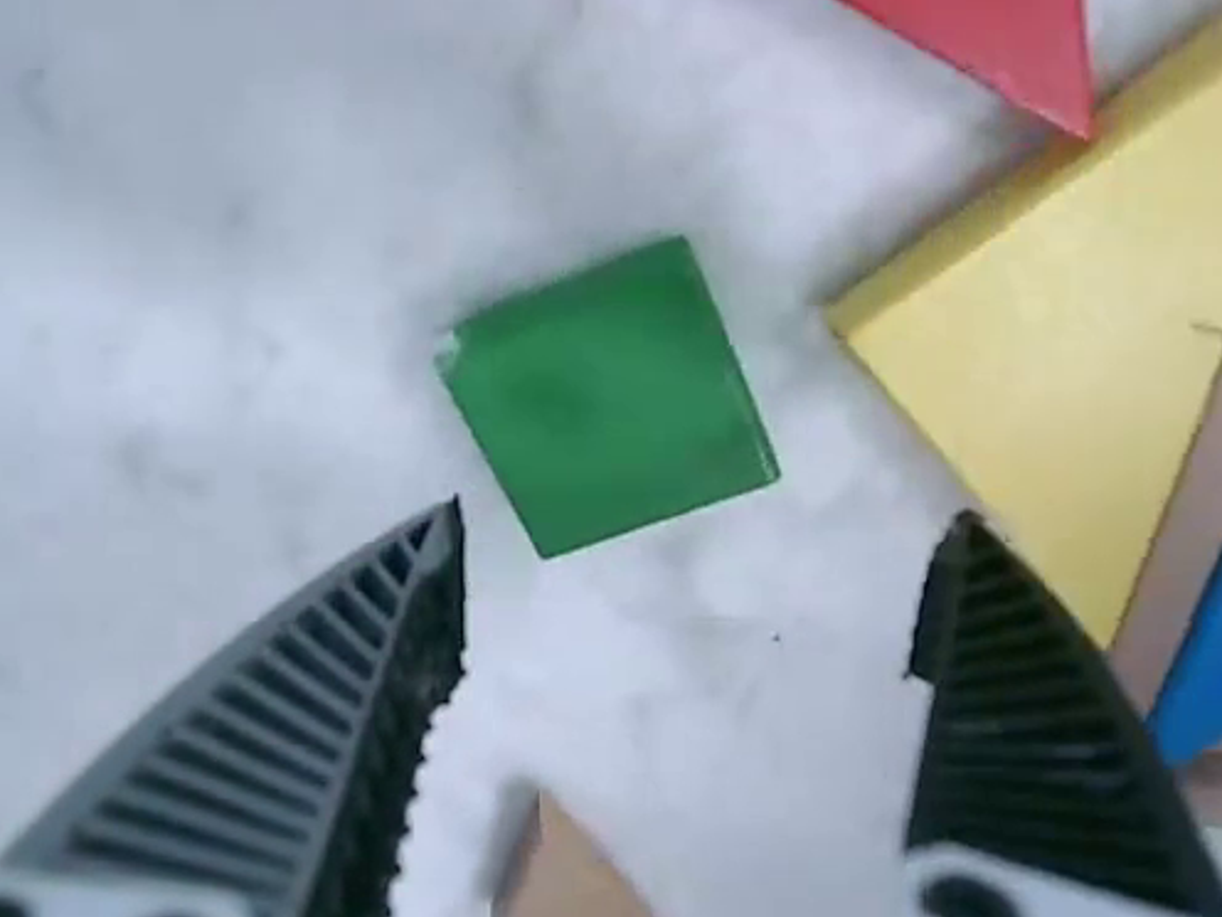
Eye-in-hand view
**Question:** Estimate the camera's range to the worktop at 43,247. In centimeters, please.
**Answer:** 14.2 centimeters

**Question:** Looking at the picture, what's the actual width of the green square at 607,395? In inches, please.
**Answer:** 1.4 inches

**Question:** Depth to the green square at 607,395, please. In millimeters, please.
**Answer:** 140 millimeters

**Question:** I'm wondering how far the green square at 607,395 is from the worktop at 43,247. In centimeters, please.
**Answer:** 7.4 centimeters

